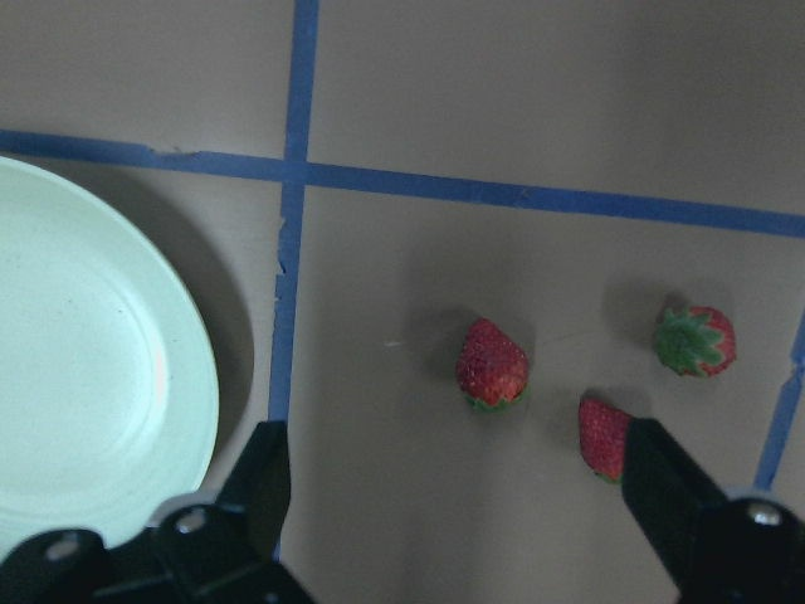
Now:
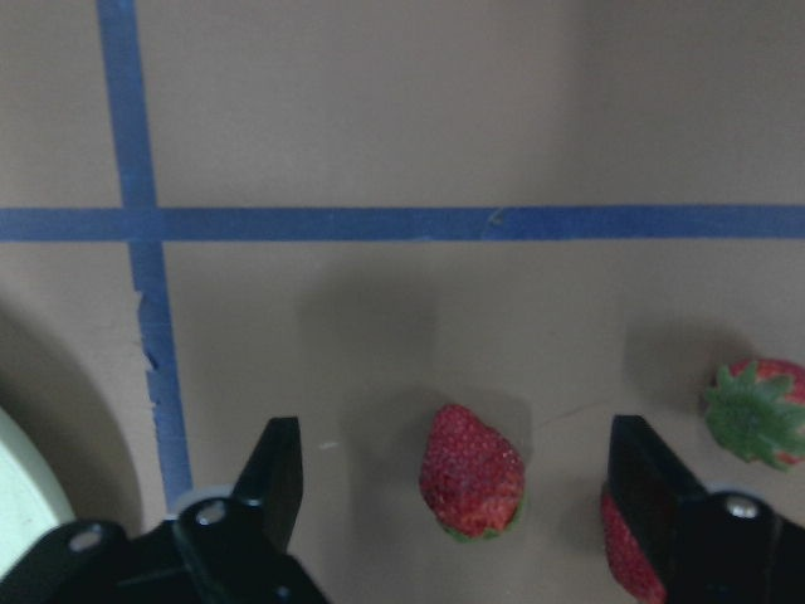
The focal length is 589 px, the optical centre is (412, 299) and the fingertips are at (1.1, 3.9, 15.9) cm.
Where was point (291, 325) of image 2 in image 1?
[380, 253]
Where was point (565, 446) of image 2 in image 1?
[557, 360]
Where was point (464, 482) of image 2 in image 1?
[489, 362]
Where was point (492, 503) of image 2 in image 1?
[506, 379]
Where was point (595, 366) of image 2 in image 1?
[583, 304]
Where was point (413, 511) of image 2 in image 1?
[447, 392]
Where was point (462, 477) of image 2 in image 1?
[488, 359]
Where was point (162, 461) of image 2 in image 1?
[274, 343]
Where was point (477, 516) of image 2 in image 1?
[495, 387]
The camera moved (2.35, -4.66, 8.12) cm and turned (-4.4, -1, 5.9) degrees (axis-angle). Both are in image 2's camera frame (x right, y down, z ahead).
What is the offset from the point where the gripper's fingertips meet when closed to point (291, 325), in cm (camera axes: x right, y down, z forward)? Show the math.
Match in image 1: (380, 253)
Lens distortion: small
With the camera's turn undone = (380, 253) rotated by (4.4, 1, -5.9) degrees = (383, 210)
Disparity in y = 210 - 325 = -115 px
Pixels from centre = 210 - 299 = -89 px
Depth = (focal length * move down - pixels from centre * move ahead) / disparity = (589 * (-4.66) - (-89) * 8.12) / (-115) = (-2744.74 - (-722.68)) / (-115) = -2022.06 / (-115) = 17.6 cm
Right of the camera = (x - centre x) * depth / focal length = (291 - 412) * 17.6 / 589 = -3.6 cm
Down from the camera = (y - centre y) * depth / focal length = (325 - 299) * 17.6 / 589 = 0.8 cm
From the fingertips = (right, down, depth) - fingertips = (-3.6, 0.8, 17.6) - (1.1, 3.9, 15.9) = (-4.7, -3.1, 1.7) cm
Between the fingers? no
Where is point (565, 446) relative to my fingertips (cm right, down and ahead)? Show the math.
Match in image 1: (557, 360)
Lens distortion: small
With the camera's turn undone = (557, 360) rotated by (4.4, 1, -5.9) degrees = (571, 299)
Disparity in y = 299 - 446 = -147 px
Pixels from centre = 299 - 299 = 0 px
Depth = (focal length * move down - pixels from centre * move ahead) / disparity = (589 * (-4.66) - 0 * 8.12) / (-147) = (-2744.74 - 0) / (-147) = -2744.74 / (-147) = 18.7 cm
Right of the camera = (x - centre x) * depth / focal length = (565 - 412) * 18.7 / 589 = 4.9 cm
Down from the camera = (y - centre y) * depth / focal length = (446 - 299) * 18.7 / 589 = 4.7 cm
From the fingertips = (right, down, depth) - fingertips = (4.9, 4.7, 18.7) - (1.1, 3.9, 15.9) = (3.8, 0.8, 2.8) cm
Between the fingers? no
